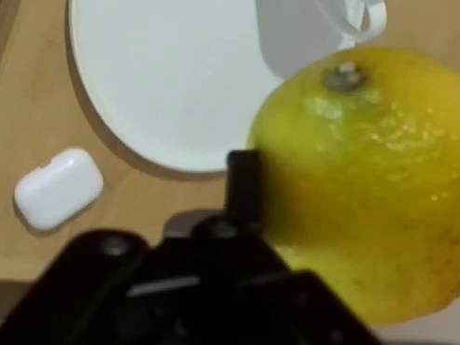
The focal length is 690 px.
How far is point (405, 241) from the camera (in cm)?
14.5
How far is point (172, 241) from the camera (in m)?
0.126
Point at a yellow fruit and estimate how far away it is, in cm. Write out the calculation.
Position in the image: (378, 138)
Edges: (365, 49), (407, 317)
Size in the image = sqrt((407 - 365)**2 + (317 - 49)**2) = 271 px
Physical size ~ 6.1 cm
Depth = focal length * physical size / size in the image = 690 * 6.1 / 271 = 15.5 cm
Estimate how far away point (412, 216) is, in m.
0.144
